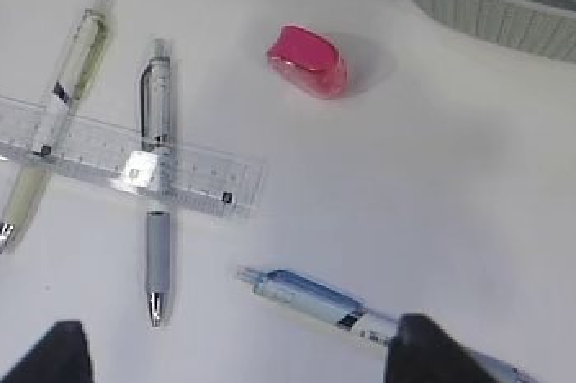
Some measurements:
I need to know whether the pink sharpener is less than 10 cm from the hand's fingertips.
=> no
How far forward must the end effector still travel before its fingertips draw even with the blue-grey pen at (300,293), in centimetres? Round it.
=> 22
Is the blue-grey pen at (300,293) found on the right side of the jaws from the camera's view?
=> yes
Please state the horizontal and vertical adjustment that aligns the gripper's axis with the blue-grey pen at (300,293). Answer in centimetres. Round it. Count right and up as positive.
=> (4, -13)
